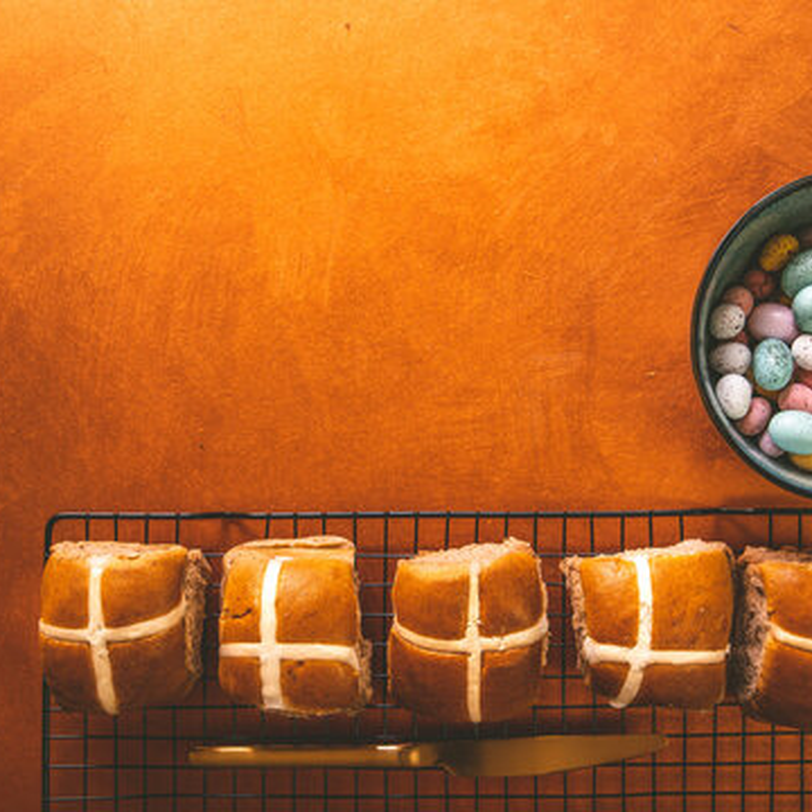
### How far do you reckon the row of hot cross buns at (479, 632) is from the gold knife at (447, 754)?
About 77 millimetres

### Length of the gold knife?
About 231 millimetres

